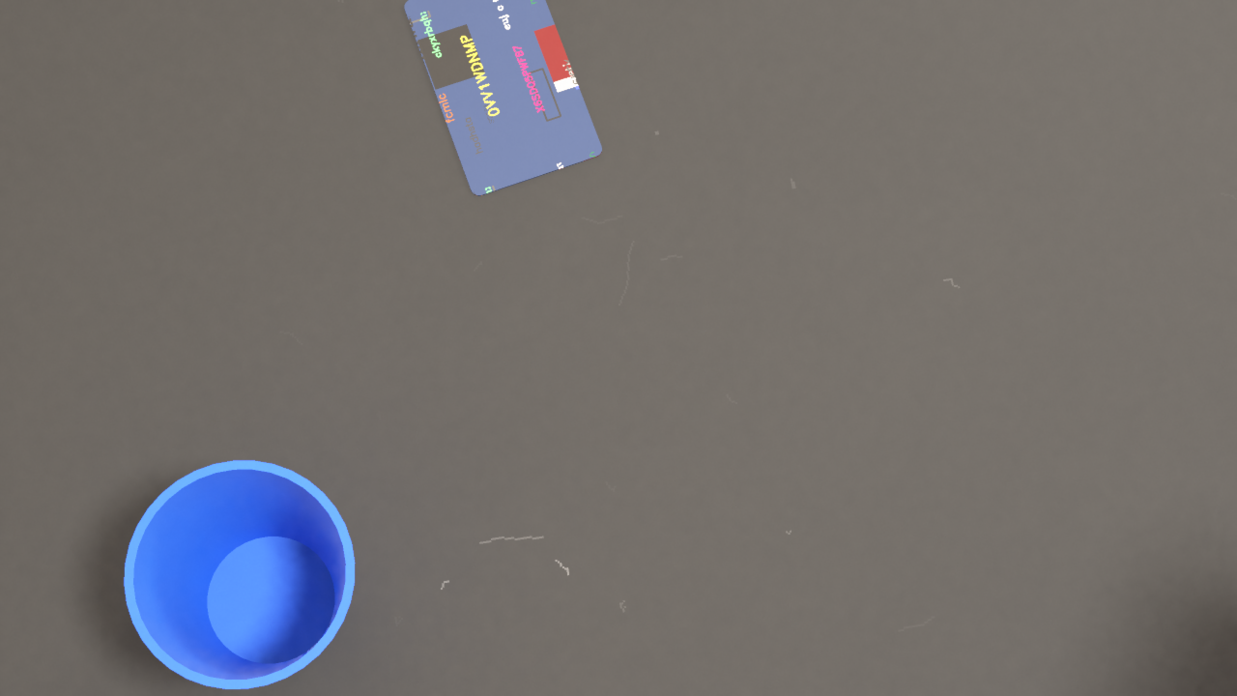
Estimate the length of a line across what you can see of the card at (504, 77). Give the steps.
Actual size ≈ 5.3 cm
Endpoints: (439, 101), (565, 55)
Size in the image = √((565 - 439)² + (101 - 55)²) = 134 px
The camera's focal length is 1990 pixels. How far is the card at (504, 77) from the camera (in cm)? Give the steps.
Distance from the camera = focal length · actual size / size in the image = 1990 · 5.3 / 134 = 78.7 cm
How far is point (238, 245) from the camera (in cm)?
76.4
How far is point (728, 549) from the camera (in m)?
0.745
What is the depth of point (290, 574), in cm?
73.2
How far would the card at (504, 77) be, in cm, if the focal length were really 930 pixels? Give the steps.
Distance from the camera = focal length · actual size / size in the image = 930 · 5.3 / 134 = 36.8 cm
